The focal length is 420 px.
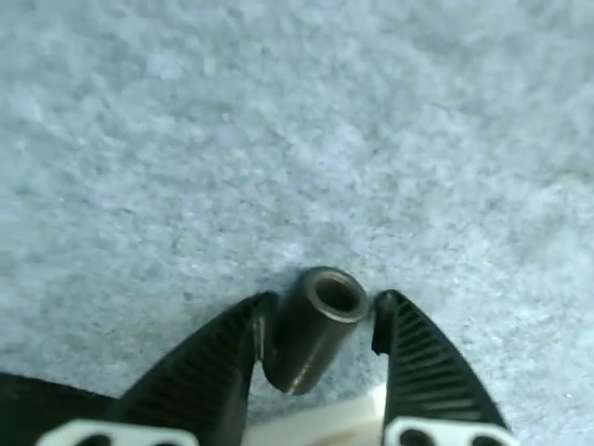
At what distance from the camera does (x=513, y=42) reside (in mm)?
77

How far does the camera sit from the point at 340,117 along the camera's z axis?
0.08 metres

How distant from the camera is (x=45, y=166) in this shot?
0.264ft

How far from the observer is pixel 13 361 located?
0.372 feet

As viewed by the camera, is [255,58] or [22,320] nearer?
[255,58]

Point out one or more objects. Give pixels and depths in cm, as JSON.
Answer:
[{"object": "dark sleeve", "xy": [311, 339], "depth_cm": 10.3}]

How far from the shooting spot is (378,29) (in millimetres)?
73

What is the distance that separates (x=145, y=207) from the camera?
0.291 feet

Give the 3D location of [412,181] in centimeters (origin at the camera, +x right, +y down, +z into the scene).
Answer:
(2.3, -0.9, 9.4)

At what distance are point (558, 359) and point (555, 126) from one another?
0.333 feet

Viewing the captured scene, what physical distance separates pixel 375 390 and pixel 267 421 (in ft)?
0.12

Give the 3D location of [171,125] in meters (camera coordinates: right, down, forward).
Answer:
(-0.026, -0.018, 0.079)

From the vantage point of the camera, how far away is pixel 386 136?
0.09 metres

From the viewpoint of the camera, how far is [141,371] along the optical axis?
124mm

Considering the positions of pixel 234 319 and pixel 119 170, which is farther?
pixel 234 319

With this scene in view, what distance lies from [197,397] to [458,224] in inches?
2.81

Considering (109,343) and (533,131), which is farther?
(109,343)

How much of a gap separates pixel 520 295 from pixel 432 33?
85mm
